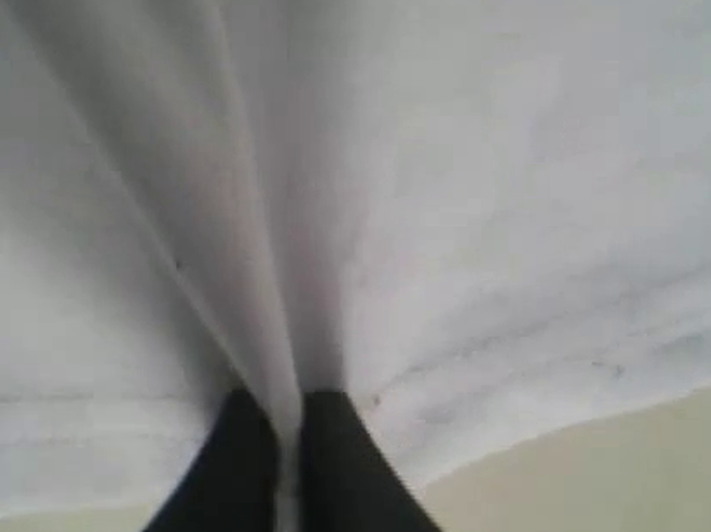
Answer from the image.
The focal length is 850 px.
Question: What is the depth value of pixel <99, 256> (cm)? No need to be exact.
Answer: 11 cm

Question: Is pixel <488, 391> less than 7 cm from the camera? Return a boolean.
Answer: False

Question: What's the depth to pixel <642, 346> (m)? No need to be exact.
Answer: 0.14 m

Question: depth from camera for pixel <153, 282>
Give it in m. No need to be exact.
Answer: 0.12 m

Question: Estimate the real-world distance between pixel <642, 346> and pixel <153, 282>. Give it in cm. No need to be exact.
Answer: 8 cm

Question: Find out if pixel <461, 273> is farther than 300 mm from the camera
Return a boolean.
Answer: False

